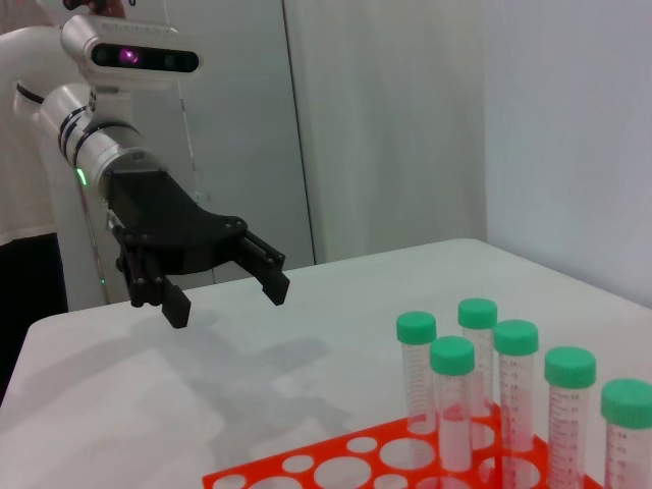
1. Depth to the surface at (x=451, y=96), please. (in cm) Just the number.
113.9
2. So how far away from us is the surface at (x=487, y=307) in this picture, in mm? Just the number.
345
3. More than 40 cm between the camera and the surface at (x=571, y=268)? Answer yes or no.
yes
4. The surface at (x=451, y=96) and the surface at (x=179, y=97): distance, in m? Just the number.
1.128
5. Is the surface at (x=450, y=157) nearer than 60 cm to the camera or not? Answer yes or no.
no
